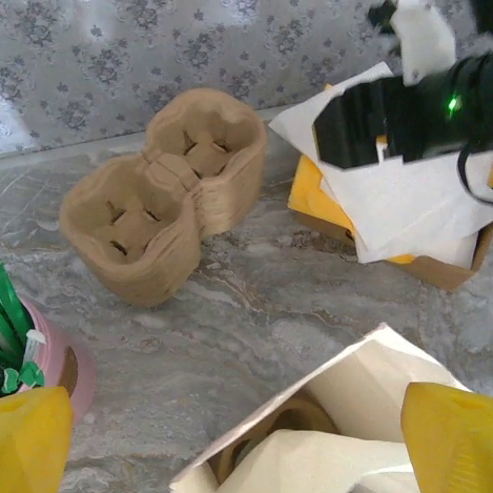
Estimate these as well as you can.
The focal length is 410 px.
**Given that the brown cardboard cup carrier won't move, must the box at (x=445, y=272) go left or right to reach it?
A: right
B: left**
B

**To drag the brown cardboard cup carrier across to the pink cup, does it go up or down in the image?
A: down
B: up**
A

**Taking the pink cup as reference, does the brown cardboard cup carrier lie to the right or left of it in the picture?
A: left
B: right**
B

**The pink cup remains still. In the picture, must the box at (x=445, y=272) travel down or up to get to it?
A: up
B: down**
B

